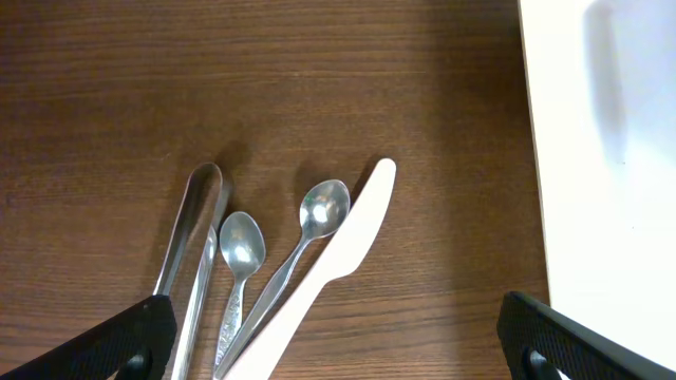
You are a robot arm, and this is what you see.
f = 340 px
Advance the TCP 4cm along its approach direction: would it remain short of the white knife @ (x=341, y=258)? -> yes
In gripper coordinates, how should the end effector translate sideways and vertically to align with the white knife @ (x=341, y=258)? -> 3mm to the right, 56mm down
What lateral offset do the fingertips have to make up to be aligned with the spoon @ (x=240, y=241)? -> 55mm to the left
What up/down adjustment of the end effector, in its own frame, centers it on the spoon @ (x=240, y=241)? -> 39mm down
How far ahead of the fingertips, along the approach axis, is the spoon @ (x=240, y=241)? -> approx. 92mm
